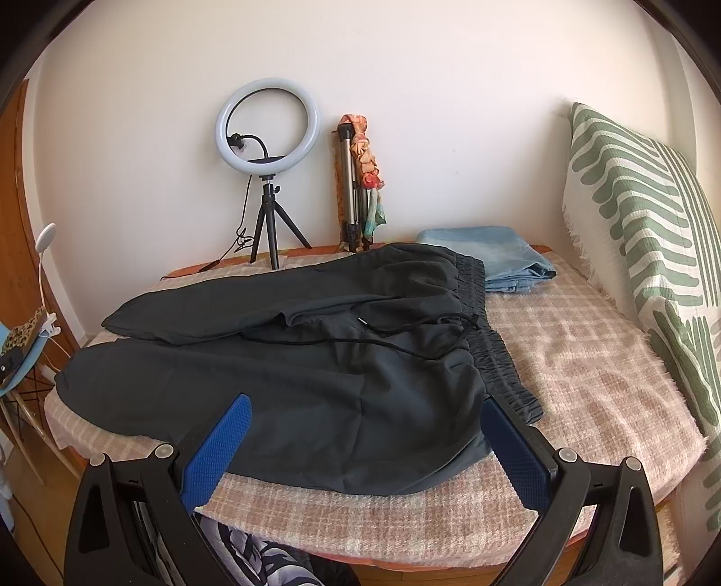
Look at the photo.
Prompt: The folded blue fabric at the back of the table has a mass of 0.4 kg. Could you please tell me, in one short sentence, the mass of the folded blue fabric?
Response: The folded blue fabric has a mass of 0.4 kg.

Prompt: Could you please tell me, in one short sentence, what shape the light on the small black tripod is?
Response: The light is shaped like a round ring.

Prompt: How far is the spot at pixel (586, 361) from where the picture was taken, in metres?
Response: 0.275

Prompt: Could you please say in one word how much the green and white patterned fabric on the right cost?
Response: Unknown

Prompt: Estimate the true distance between the spot at pixel (586, 361) and the spot at (567, 220). Give it in metres.
Response: 0.410

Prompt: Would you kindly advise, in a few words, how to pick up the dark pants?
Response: Grip the waistband gently and lift slowly.

Prompt: Range to the spot at (271, 524), in metres?
Response: 0.171

